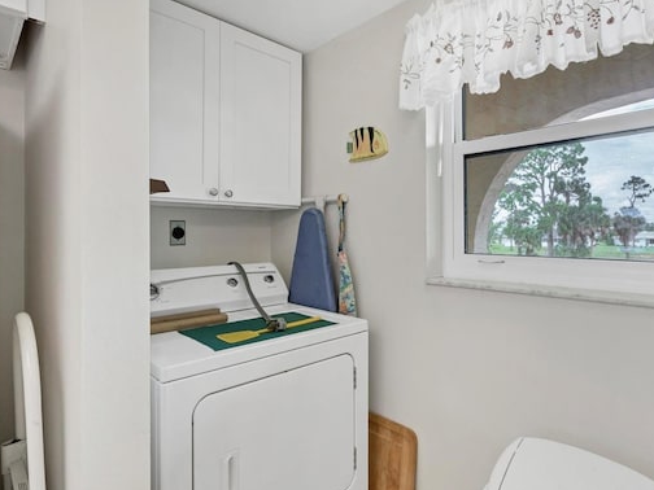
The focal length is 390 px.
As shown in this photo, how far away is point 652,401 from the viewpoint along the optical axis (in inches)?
42.1

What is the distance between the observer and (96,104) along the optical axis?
0.96 meters

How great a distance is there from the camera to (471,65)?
137 cm

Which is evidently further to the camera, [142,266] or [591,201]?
[591,201]

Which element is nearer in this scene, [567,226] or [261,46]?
[567,226]

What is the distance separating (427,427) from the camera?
164cm

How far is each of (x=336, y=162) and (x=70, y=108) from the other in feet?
4.01

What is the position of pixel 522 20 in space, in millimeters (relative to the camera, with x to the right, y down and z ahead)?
(638, -734, 1213)

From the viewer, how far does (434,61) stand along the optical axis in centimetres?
145

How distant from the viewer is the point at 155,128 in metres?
1.66

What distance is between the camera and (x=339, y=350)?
157 cm

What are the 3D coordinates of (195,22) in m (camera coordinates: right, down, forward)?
(-0.56, -0.96, 1.74)

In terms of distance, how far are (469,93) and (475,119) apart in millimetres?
121

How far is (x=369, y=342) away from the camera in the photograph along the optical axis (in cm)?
187

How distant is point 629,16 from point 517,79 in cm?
47

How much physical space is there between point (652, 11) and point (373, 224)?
1200mm

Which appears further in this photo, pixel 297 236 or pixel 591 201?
pixel 297 236

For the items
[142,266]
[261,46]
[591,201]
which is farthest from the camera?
[261,46]

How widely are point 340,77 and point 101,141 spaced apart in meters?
1.32

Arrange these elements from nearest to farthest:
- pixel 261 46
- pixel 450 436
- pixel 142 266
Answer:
pixel 142 266
pixel 450 436
pixel 261 46

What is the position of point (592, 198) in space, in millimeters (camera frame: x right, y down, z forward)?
(916, -159, 1266)

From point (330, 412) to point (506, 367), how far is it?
27.3 inches

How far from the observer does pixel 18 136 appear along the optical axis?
5.11ft
